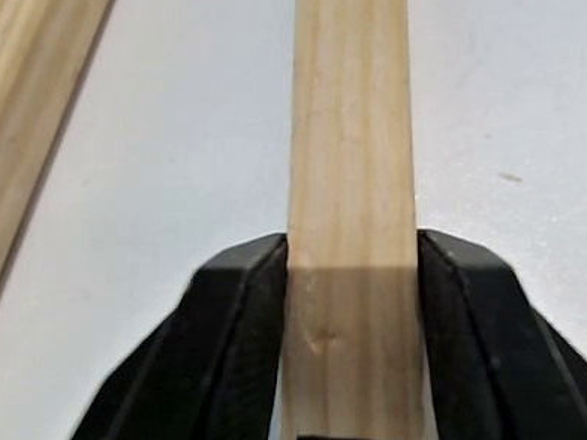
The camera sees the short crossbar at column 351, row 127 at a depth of 9.9 centimetres.
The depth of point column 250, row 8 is 12.8 centimetres.
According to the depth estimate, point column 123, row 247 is 11.9 centimetres from the camera.
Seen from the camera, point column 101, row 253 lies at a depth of 12.0 centimetres.
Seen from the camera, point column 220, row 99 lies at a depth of 12.3 centimetres.
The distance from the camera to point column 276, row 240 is 9.4 centimetres.
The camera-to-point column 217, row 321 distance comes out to 6.9 centimetres.
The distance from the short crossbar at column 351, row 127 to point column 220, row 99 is 4.1 centimetres.
